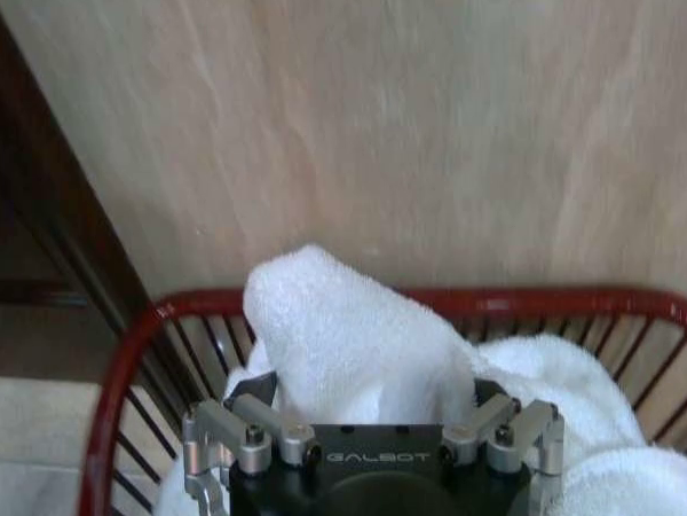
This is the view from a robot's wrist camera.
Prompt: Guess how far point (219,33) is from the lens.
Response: Approximately 0.176 meters.

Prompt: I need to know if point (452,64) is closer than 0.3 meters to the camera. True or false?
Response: True.

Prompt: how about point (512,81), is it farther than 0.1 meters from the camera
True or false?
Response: True.

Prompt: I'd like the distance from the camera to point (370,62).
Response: It's 0.176 meters away.

